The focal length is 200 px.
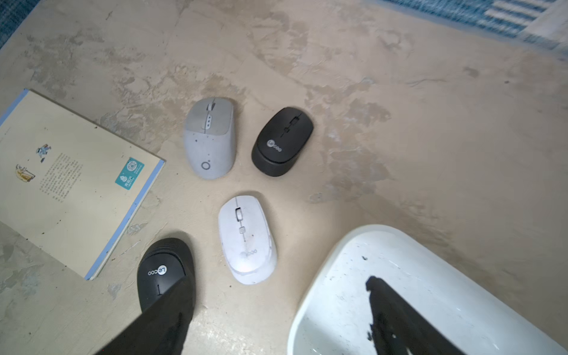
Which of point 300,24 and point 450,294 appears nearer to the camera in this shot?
point 450,294

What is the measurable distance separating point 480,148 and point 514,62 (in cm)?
16.3

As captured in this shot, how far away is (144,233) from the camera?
0.265 metres

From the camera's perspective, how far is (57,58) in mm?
326

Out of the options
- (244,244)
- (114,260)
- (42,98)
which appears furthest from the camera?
(42,98)

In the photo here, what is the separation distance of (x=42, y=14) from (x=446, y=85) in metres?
0.697

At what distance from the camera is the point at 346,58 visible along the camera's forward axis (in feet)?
1.081

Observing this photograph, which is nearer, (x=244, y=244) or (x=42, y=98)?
(x=244, y=244)

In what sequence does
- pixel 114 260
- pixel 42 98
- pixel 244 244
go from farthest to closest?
pixel 42 98 → pixel 114 260 → pixel 244 244

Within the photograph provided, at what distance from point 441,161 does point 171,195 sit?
382 millimetres

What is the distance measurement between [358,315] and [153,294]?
237mm

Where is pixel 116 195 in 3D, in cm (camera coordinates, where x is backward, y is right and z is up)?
(-27.2, -23.1, -2.2)

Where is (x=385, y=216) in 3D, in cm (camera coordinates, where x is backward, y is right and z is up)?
(-27.1, 13.4, -4.9)

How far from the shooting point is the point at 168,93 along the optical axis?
0.313 meters

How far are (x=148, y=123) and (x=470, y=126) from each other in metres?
0.481

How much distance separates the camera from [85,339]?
23.7 centimetres

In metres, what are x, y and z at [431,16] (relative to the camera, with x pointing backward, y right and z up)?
(-0.357, 0.259, 0.264)

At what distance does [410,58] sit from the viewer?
32.9 centimetres

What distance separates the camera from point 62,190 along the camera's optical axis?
0.273m

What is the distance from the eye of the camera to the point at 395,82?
0.319m

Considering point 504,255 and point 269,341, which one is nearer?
point 269,341

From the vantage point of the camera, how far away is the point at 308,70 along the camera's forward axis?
32.5 cm

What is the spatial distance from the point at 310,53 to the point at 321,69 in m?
0.033
